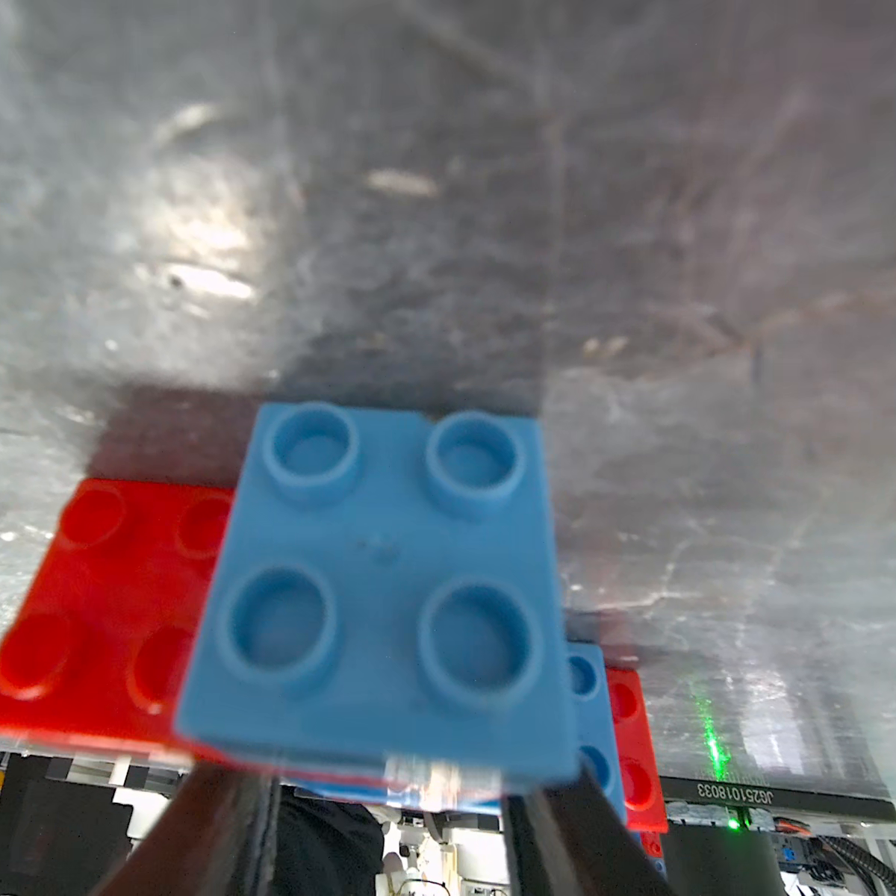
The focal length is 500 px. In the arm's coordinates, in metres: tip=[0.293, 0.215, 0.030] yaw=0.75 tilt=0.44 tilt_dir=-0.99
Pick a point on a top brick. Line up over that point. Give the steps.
Top brick: pixel (384, 642)
Where the gripper would land: (392, 599)
Gap right in the image ≈ -0.001 m
Gap up in the image ≈ 0.062 m (as if seen from straight overhead; perspective puts the point's pixel below the landing spot)
Image right, in the arm's axes = (cos(yaw), sin(yaw)) = (cos(0.75), sin(0.75)) = (0.732, 0.682)
Image up, in the arm's axes = (-sin(yaw), cos(yaw)) = (-0.682, 0.732)
Move = gap right × image right + gap up × image up = -0.001 × (0.732, 0.682) + 0.062 × (-0.682, 0.732) = (-0.043, 0.045) m
New position = tip + move = (0.293, 0.215) + (-0.043, 0.045) = (0.250, 0.260) m
Distance to move = √((-0.043)² + 0.045²) = 0.062 m
Lined up before moving (within 0.02 m)? 0.062 ≥ 0.02, so no
